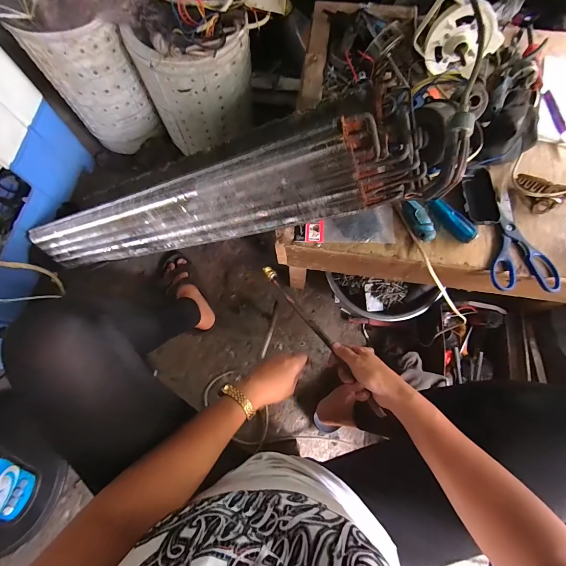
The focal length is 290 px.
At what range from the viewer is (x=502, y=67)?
59.9 cm

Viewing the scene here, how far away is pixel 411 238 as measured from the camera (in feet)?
1.673

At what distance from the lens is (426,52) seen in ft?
1.857

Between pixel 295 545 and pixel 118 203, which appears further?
pixel 118 203

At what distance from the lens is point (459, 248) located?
0.500 m

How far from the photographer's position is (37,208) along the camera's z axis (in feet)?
2.522

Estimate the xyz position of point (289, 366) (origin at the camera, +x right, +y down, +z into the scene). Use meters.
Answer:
(0.011, 0.137, 0.477)

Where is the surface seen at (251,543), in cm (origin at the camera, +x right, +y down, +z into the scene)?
(-2.2, 18.6, 20.8)

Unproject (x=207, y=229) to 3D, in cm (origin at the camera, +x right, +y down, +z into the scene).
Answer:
(-13.6, -9.7, 52.2)

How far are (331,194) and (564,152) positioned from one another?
505 millimetres

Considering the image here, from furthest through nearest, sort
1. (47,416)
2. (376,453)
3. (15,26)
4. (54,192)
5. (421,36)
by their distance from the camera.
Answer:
(54,192), (15,26), (421,36), (376,453), (47,416)

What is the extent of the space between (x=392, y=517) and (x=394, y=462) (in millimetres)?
72

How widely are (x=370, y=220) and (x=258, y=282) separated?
1.393 ft

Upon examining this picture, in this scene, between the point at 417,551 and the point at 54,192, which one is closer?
the point at 417,551

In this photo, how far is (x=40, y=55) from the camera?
66.1 cm

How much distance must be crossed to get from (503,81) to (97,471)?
0.955 metres

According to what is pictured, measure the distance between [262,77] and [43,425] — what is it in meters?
1.086

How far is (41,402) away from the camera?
1.161 feet

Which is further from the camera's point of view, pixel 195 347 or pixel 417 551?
pixel 195 347

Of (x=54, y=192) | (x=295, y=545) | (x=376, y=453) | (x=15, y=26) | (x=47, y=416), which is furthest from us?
(x=54, y=192)

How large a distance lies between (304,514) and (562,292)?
2.032 ft

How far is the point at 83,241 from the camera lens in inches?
27.07

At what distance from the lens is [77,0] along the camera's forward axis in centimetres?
58.9
